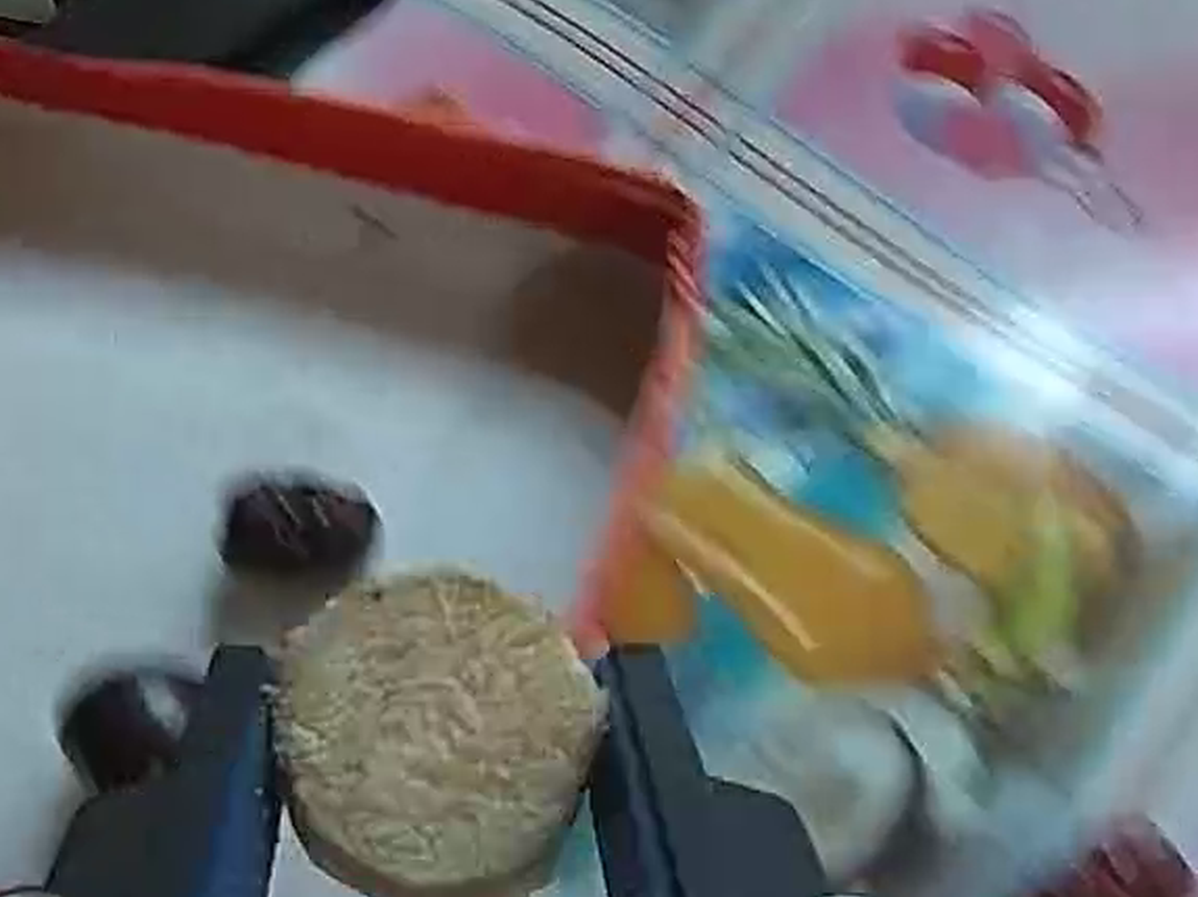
Prompt: I'd like to know the width of the round tan slice at pixel (437,708). Round it.
Response: 3 cm

Prompt: Which of these is closer to the viewer: the round tan slice at pixel (437,708) or the wrinkled date at pixel (274,520)?
A. the round tan slice
B. the wrinkled date
Response: A. the round tan slice

